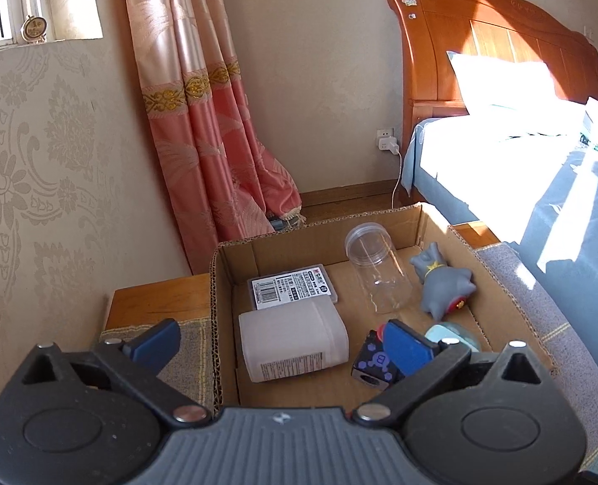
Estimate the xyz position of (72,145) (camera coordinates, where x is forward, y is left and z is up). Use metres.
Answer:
(0.328, 0.305, 0.135)

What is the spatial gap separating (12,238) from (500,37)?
5.743ft

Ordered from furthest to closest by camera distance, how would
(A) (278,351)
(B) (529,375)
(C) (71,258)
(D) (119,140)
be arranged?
(D) (119,140) → (C) (71,258) → (A) (278,351) → (B) (529,375)

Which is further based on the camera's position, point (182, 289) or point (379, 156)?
point (379, 156)

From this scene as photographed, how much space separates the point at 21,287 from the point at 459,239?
43.8cm

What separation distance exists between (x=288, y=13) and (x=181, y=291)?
1140mm

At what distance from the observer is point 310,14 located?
99.6 centimetres

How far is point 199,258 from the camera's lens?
0.88 meters

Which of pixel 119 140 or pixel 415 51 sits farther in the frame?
pixel 415 51

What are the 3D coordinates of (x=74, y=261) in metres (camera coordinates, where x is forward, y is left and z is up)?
(0.311, 0.275, -0.022)

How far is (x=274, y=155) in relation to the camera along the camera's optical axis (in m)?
1.32

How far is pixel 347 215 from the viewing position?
4.720 feet

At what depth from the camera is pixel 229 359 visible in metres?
0.25

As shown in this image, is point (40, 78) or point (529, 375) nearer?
point (529, 375)

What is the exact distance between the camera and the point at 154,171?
69.4 cm

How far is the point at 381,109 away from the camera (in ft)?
4.26

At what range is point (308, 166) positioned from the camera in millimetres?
1391

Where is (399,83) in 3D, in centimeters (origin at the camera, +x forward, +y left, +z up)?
(123.6, -46.1, 71.6)

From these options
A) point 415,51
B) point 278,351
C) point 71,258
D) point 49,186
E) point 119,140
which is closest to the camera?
point 278,351

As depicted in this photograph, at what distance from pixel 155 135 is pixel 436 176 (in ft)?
3.15

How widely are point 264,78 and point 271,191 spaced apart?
0.47 meters

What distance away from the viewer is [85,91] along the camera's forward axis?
36.4 centimetres

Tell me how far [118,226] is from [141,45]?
40.3 centimetres
